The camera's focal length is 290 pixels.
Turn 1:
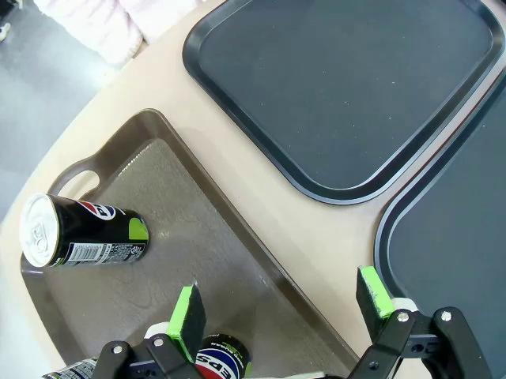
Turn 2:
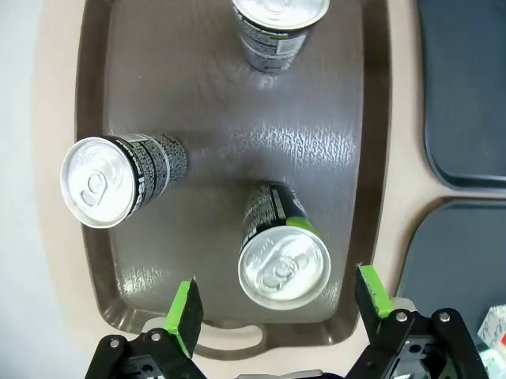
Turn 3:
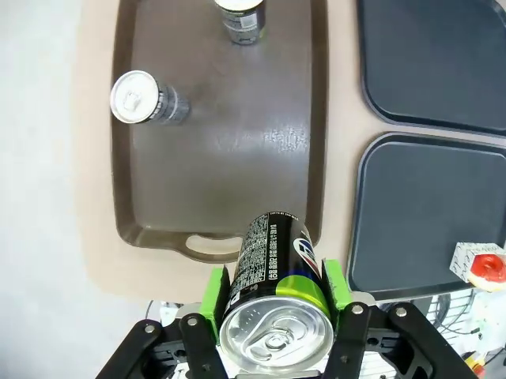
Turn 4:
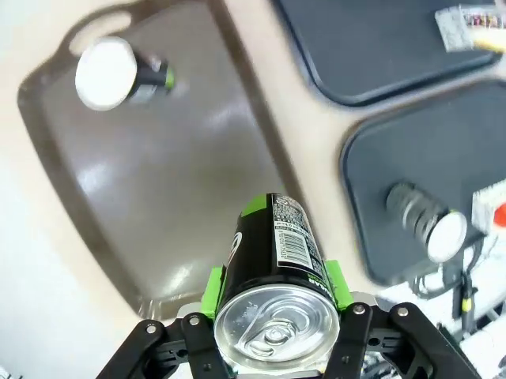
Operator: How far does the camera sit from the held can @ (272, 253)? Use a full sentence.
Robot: Looking through the camera, the held can @ (272, 253) is about 0.129 m away.
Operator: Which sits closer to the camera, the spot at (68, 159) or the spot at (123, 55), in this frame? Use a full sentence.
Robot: For the spot at (68, 159) versus the spot at (123, 55), closer to the camera is the spot at (123, 55).
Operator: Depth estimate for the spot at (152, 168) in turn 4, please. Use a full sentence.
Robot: The distance from the camera to the spot at (152, 168) in turn 4 is 0.326 m.
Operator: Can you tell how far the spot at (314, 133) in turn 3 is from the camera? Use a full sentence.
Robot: Relative to the camera, the spot at (314, 133) in turn 3 sits at a depth of 0.368 m.
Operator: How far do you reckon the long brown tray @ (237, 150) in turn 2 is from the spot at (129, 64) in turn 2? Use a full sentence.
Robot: As the crow flies, the long brown tray @ (237, 150) in turn 2 to the spot at (129, 64) in turn 2 is 0.136 m.
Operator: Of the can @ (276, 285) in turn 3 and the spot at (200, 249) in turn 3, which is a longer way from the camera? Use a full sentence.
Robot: As for the can @ (276, 285) in turn 3 and the spot at (200, 249) in turn 3, the farther away is the spot at (200, 249) in turn 3.
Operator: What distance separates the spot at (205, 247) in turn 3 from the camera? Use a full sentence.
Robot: The camera is separated from the spot at (205, 247) in turn 3 by 0.405 m.
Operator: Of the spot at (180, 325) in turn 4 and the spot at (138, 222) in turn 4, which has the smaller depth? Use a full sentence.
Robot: Between the spot at (180, 325) in turn 4 and the spot at (138, 222) in turn 4, the one that comes first in depth is the spot at (180, 325) in turn 4.
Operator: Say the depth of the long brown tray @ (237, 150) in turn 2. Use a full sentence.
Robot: From where the picture was taken, the long brown tray @ (237, 150) in turn 2 is about 0.258 m away.
